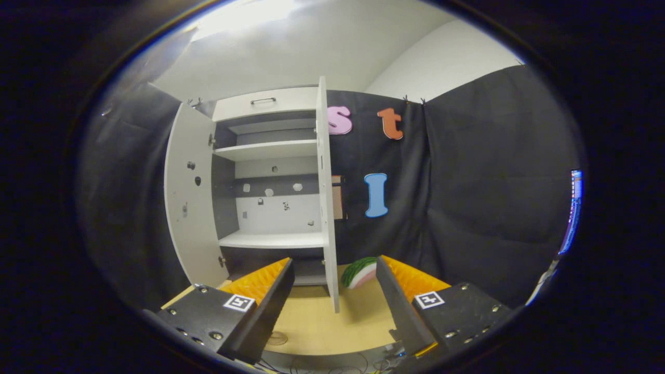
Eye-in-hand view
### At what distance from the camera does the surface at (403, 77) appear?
approx. 140.0 cm

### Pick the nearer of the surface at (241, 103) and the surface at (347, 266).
the surface at (241, 103)

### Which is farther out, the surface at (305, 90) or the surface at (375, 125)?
the surface at (375, 125)

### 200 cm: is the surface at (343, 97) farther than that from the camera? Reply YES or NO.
NO

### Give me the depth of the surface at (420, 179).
approx. 107.7 cm

